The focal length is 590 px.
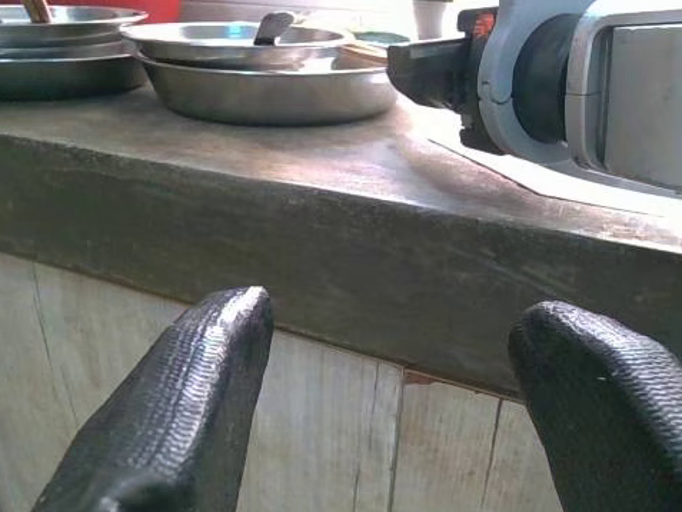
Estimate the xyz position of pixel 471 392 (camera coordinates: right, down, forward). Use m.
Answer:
(0.064, 0.067, 0.285)

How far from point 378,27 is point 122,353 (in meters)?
0.56

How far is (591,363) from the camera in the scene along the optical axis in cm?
7.5

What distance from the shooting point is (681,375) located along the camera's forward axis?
6.9 centimetres

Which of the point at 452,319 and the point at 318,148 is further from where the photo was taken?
the point at 318,148

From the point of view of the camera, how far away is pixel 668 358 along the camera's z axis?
0.07 meters

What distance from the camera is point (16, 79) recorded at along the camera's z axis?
371mm

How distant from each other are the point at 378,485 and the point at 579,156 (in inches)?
9.22

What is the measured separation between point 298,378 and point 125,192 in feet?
0.45

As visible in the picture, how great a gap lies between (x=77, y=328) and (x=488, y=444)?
278mm

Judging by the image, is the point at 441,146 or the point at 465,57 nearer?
the point at 465,57

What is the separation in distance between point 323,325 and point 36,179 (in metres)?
0.18

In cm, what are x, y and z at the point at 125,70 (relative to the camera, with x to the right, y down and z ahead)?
(-14.9, -12.8, 40.8)

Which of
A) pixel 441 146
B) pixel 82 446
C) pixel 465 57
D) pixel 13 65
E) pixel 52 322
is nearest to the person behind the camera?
pixel 82 446

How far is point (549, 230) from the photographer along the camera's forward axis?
0.717 ft

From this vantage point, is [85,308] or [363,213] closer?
[363,213]

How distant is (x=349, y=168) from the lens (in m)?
0.28

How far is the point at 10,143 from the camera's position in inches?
12.51

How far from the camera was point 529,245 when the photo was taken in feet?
0.73

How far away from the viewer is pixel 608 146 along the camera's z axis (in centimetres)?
18.5

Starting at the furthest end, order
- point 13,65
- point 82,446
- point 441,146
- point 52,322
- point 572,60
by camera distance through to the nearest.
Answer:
point 52,322 > point 13,65 > point 441,146 > point 572,60 > point 82,446

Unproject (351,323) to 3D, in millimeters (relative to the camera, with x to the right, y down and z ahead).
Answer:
(5, 32, 275)

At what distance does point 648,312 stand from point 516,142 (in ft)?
0.26
